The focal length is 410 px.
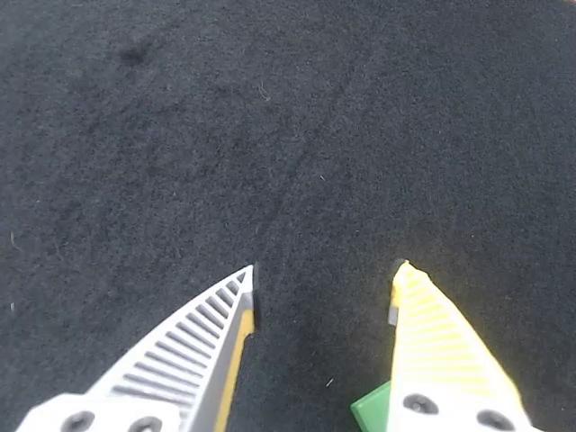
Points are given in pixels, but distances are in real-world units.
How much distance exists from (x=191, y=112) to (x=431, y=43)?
0.148 m

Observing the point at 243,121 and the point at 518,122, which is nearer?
the point at 243,121

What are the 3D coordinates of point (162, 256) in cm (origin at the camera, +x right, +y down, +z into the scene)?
(-4.9, 1.9, 17.3)

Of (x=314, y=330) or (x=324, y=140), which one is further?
(x=324, y=140)

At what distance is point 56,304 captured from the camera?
159 millimetres

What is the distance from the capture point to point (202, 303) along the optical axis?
10.7 centimetres

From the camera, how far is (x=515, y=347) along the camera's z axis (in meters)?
0.186

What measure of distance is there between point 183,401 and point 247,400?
8.9 cm

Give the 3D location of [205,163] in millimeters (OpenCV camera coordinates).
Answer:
(-34, -22, 190)

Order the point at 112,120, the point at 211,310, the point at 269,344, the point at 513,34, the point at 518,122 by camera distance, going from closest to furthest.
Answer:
the point at 211,310 < the point at 269,344 < the point at 112,120 < the point at 518,122 < the point at 513,34

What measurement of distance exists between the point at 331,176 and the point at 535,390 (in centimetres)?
13.1

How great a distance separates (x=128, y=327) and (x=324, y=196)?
0.102m

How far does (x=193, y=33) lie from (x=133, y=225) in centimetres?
10.8

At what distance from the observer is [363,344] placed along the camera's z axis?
0.175 metres

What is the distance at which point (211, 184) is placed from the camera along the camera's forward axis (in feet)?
0.615

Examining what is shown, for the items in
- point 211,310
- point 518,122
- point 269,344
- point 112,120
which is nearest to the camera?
point 211,310

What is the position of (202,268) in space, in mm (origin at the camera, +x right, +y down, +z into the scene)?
(-32, 24, 174)

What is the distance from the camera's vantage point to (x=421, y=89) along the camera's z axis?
22.9 centimetres

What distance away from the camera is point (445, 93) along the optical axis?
231 millimetres

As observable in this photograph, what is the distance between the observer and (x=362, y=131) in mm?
212

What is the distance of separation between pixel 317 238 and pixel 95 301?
3.78 inches

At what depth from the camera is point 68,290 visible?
16.2 centimetres

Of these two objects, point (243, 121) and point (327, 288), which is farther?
point (243, 121)
